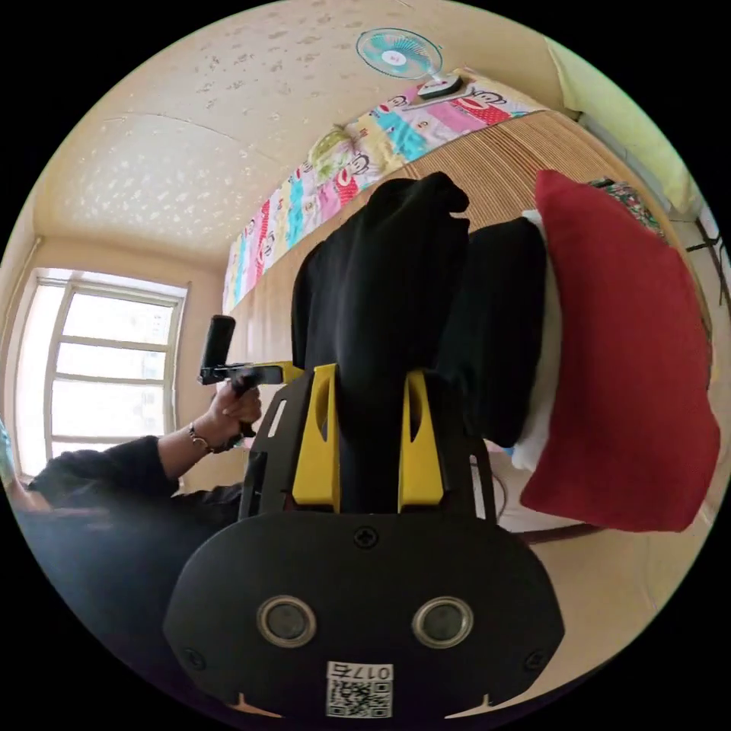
Say which is nearer to the lens: pixel (x=280, y=188) or pixel (x=464, y=486). Reply in plain English. Comparing pixel (x=280, y=188) and pixel (x=464, y=486), the smaller distance from the camera belongs to pixel (x=464, y=486).
Say which is nearer to the lens: pixel (x=203, y=269) or pixel (x=282, y=477). Reply in plain English. Comparing pixel (x=203, y=269) and pixel (x=282, y=477), the smaller distance from the camera belongs to pixel (x=282, y=477).
Say which is nearer to the lens: pixel (x=183, y=302) or pixel (x=436, y=539). Reply in plain English. Comparing pixel (x=183, y=302) and pixel (x=436, y=539), the smaller distance from the camera belongs to pixel (x=436, y=539).
how far away is pixel (x=212, y=257) from the camera in this shot
Give it in cm. Reply in plain English. The range from the camera to pixel (x=212, y=257) is 137.6 cm.
Calculate the distance from pixel (x=280, y=188) to pixel (x=203, y=269). Give it in cm. Reply in plain English. Pixel (x=203, y=269) lies at a distance from pixel (x=280, y=188) of about 113.7 cm.
How far apart, point to point, are pixel (x=212, y=257) and pixel (x=183, y=302), in cm? Reply in plain English. Going straight from pixel (x=212, y=257) to pixel (x=183, y=302) covers 45.2 cm.
